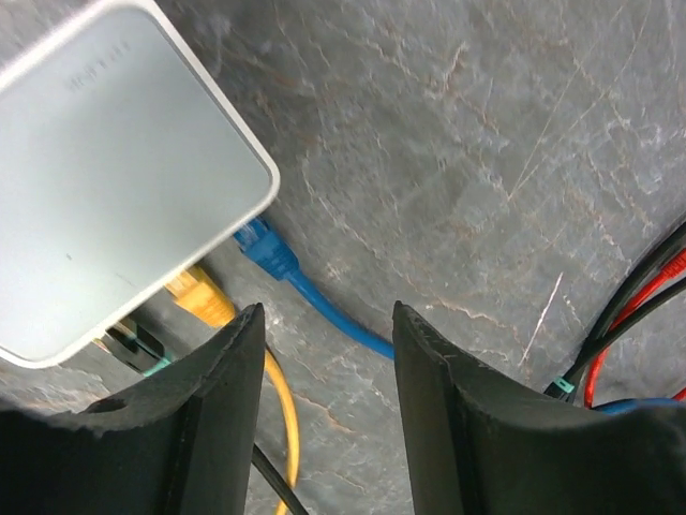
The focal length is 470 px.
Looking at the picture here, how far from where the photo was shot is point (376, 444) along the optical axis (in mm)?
282

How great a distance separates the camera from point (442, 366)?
9.4 centimetres

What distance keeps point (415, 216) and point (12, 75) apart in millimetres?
147

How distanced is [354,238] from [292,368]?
0.072 meters

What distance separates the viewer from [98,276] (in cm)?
13.8

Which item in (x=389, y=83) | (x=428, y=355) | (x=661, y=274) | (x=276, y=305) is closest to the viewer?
(x=428, y=355)

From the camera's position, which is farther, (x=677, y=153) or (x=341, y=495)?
(x=341, y=495)

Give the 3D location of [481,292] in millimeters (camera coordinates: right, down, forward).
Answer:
(73, 18, 246)

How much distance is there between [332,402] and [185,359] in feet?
0.527

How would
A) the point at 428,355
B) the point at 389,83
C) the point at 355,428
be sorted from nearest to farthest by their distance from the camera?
the point at 428,355, the point at 389,83, the point at 355,428

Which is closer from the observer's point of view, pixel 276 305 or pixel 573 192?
pixel 276 305

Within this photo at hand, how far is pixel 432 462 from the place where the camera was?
8.8 cm

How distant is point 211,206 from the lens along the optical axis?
0.141m

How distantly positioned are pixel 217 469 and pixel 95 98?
93 millimetres

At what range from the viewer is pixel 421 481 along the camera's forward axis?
100 mm

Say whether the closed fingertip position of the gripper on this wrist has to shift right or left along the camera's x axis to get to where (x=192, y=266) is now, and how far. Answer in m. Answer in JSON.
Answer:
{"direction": "left", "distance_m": 0.049}

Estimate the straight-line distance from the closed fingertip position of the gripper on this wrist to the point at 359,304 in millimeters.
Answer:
69

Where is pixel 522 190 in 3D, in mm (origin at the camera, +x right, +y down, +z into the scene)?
(84, -32, 220)

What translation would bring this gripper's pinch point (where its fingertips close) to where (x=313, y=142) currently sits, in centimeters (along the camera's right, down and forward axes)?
(-0.6, -6.1, 1.8)

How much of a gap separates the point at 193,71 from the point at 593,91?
0.174 m

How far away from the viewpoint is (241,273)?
0.604 ft

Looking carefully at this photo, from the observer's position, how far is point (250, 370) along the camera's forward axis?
11.5 centimetres

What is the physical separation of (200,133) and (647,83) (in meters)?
0.205

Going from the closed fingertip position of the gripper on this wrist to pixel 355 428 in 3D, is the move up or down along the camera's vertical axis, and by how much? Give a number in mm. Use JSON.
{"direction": "down", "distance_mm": 79}

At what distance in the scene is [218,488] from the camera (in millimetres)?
84

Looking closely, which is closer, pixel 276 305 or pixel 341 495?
pixel 276 305

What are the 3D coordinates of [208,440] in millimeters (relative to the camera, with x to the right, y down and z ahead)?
(-23, 31, 78)
